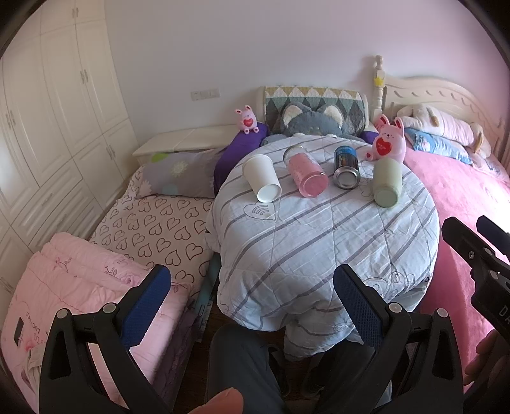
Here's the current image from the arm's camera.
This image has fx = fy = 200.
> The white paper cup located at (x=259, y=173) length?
Approximately 10.7 cm.
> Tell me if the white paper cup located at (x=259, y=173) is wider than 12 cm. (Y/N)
N
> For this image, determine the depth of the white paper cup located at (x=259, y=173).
About 39.9 cm.
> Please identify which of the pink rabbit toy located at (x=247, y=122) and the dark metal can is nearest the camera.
The dark metal can is closest.
